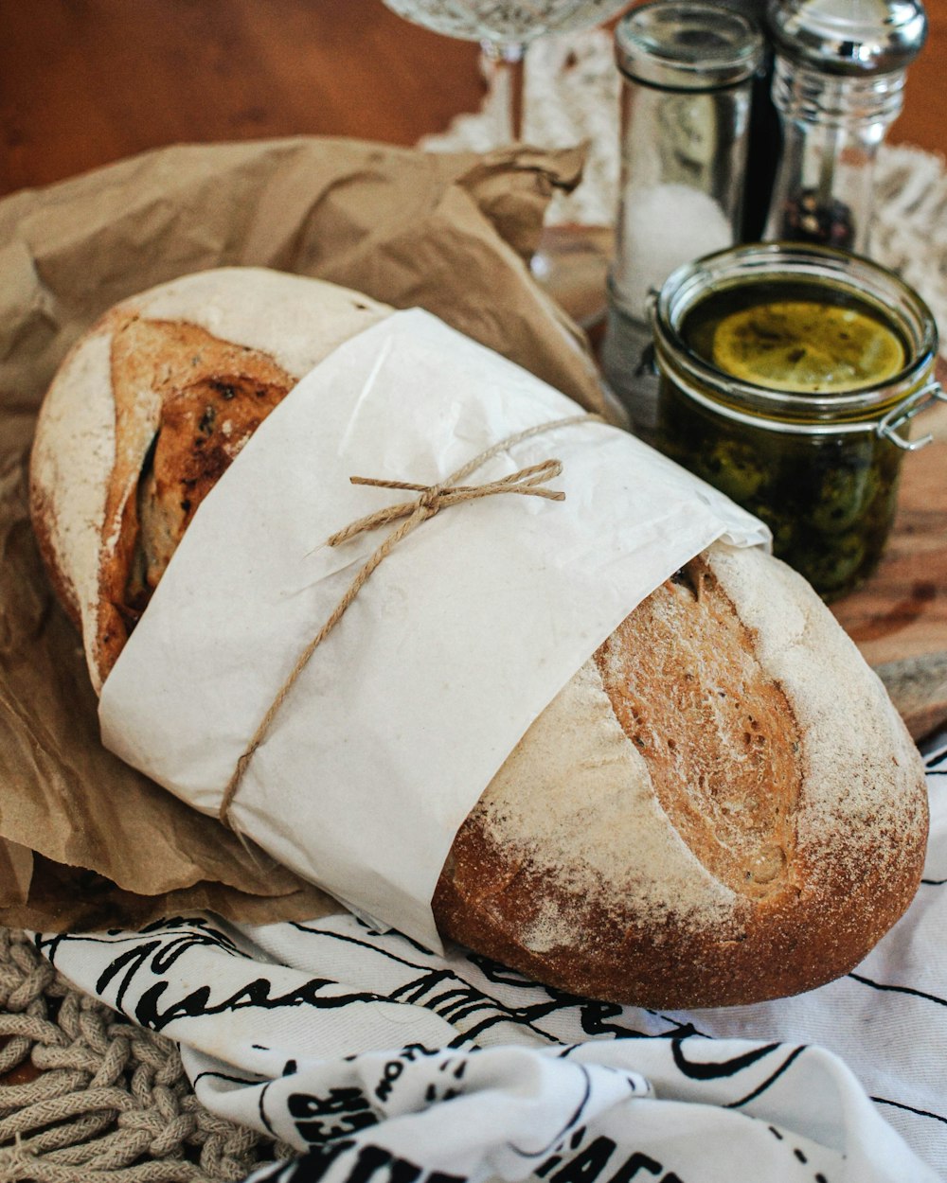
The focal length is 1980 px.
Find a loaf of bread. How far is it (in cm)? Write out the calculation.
Pixel: (620, 772)
Opposite edges: (66, 361), (884, 928)
Span in the image = √((884 - 66)² + (928 - 361)²) = 995 px
Actual span ≈ 26.8 cm
Distance from the camera = focal length × actual span / span in the image = 1980 × 26.8 / 995 = 53.3 cm
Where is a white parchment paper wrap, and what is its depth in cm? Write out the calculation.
Pixel: (407, 623)
Opposite edges: (204, 807), (578, 410)
Span in the image = √((578 - 204)² + (807 - 410)²) = 545 px
Actual span ≈ 15.3 cm
Distance from the camera = focal length × actual span / span in the image = 1980 × 15.3 / 545 = 55.6 cm
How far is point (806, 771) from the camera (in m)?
0.526
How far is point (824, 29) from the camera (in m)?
0.627
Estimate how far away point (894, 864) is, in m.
0.528
